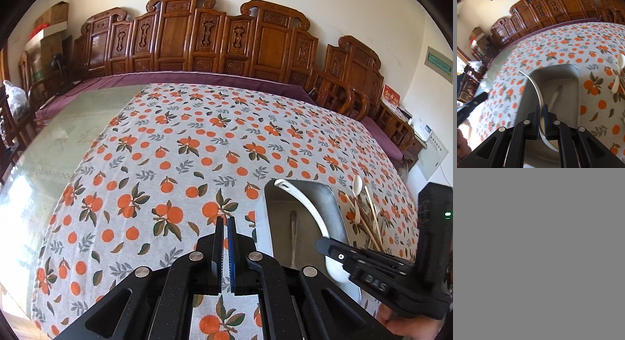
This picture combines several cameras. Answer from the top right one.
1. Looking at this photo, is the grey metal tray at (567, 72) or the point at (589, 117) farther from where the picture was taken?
The grey metal tray at (567, 72)
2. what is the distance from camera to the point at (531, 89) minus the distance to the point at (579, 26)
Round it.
-16 cm
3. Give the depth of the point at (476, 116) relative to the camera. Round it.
35 cm
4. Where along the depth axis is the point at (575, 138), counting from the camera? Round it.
6 cm
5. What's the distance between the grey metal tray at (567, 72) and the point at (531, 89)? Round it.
10 cm
